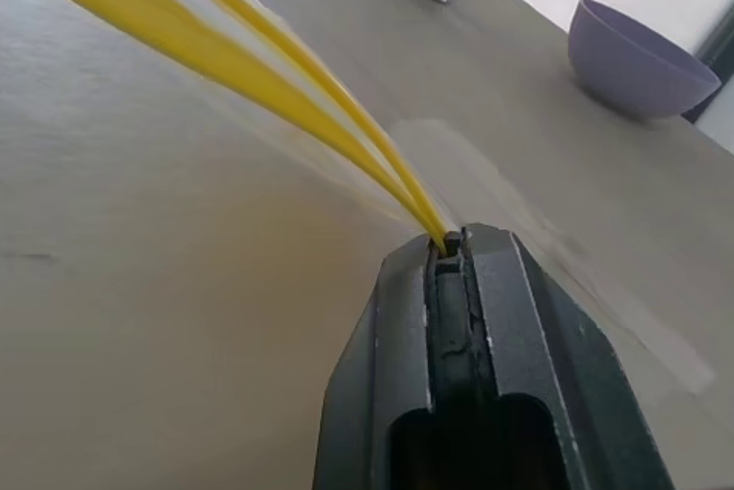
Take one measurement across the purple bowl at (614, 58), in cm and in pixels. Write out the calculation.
Real span ~ 11.7 cm
Opposite edges: (570, 33), (694, 104)
Span in pixels = sqrt((694 - 570)**2 + (104 - 33)**2) = 143 px
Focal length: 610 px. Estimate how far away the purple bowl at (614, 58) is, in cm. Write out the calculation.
Depth = focal length * real span / span in pixels = 610 * 11.7 / 143 = 49.9 cm
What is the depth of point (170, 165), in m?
0.19
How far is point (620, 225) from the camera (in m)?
0.35
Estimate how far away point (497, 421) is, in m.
0.06
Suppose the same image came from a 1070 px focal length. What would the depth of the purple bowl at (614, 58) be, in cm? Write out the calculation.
Depth = focal length * real span / span in pixels = 1070 * 11.7 / 143 = 87.5 cm
